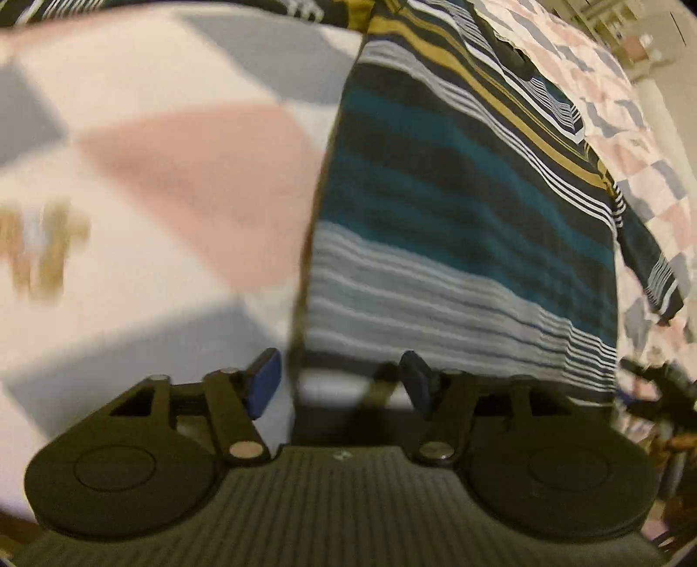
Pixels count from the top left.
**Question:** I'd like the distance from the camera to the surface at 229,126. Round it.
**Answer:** 0.17 m

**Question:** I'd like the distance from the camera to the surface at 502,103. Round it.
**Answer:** 0.32 m

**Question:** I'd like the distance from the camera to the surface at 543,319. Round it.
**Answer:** 0.25 m

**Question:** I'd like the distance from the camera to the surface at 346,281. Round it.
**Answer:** 0.17 m

